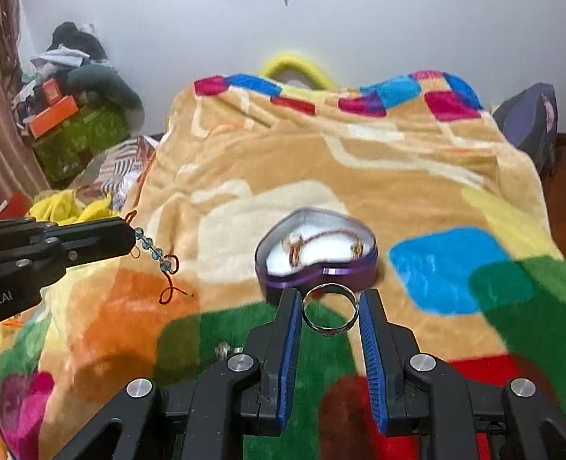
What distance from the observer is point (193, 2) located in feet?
4.145

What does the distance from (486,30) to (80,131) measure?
1.998m

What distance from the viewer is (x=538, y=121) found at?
984mm

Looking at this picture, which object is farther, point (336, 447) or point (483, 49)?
point (483, 49)

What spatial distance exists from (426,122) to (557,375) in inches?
23.34

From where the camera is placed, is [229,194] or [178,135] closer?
[229,194]

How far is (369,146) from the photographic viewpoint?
43.8 centimetres

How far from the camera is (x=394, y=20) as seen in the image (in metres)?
1.142

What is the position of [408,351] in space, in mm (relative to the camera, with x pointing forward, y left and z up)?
(83, -34, -35)

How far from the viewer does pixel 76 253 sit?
14.1 cm

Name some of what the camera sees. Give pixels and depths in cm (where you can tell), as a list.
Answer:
- purple heart-shaped tin (336, 278): 25.4 cm
- silver metal ring (330, 309)

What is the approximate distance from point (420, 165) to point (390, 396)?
0.392 meters

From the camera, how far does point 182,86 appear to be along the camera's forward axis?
1.579m

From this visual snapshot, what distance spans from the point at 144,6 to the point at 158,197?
4.758 feet

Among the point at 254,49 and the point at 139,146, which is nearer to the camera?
the point at 139,146

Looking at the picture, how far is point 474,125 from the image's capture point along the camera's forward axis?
1.848 ft

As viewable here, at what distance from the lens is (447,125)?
23.47 inches

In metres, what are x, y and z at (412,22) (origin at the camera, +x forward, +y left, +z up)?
(1.123, -0.526, 0.884)
